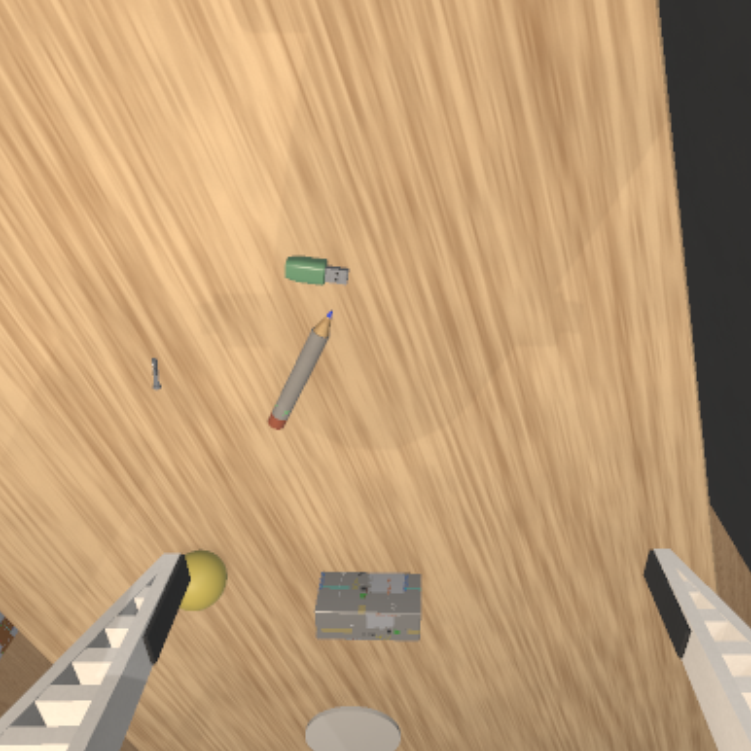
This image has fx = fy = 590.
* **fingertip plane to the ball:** 19.0 cm.
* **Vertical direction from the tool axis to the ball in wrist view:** Down.
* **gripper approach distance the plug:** 20.2 cm.
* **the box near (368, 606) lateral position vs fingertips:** Left 3.5 cm.
